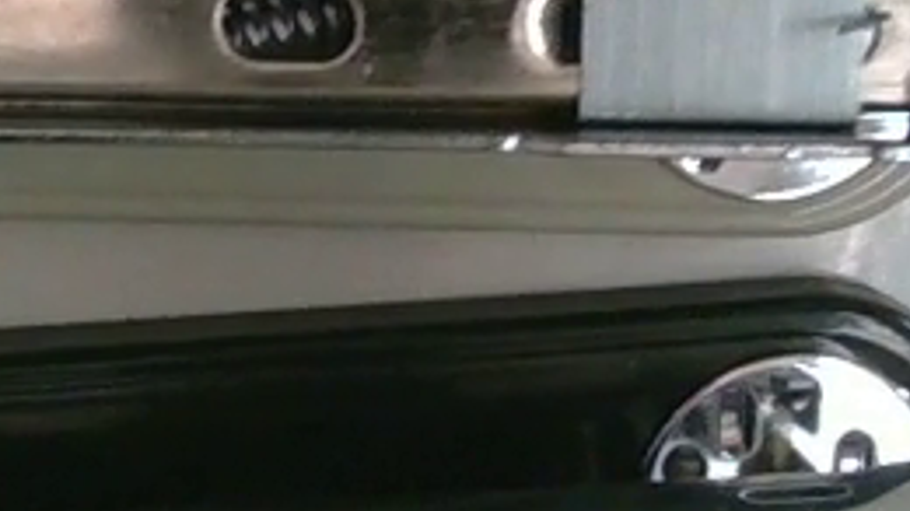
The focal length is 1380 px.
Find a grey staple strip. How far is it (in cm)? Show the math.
Position in the image: (722, 29)
Opposite edges: (579, 35), (873, 35)
Apparent size = 873 − 579 = 294 px
Physical size ≈ 2.0 cm
Distance from the camera = focal length × physical size ÷ apparent size = 1380 × 2.0 ÷ 294 = 9.4 cm
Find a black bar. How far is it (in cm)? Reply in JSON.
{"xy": [1, 463], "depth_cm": 11.6}
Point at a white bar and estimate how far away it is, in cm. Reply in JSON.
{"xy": [176, 26], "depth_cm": 8.9}
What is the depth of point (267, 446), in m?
0.119
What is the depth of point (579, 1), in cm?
9.1
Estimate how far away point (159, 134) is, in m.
0.090
